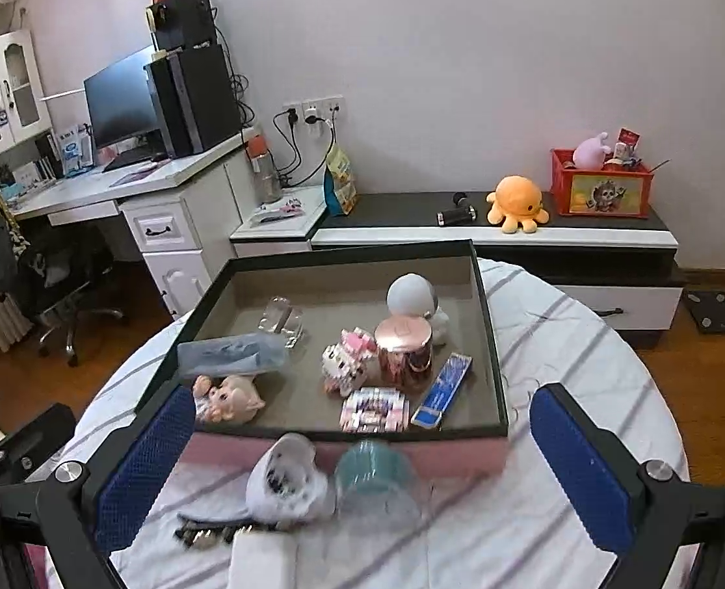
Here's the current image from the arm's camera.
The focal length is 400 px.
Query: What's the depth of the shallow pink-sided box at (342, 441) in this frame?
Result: Approx. 24.4 cm
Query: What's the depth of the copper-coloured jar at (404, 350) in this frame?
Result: Approx. 29.7 cm
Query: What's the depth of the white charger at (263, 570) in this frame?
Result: Approx. 20.2 cm
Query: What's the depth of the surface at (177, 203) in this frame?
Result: Approx. 110.7 cm
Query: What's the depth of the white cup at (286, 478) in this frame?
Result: Approx. 23.5 cm
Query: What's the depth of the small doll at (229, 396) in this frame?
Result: Approx. 30.3 cm
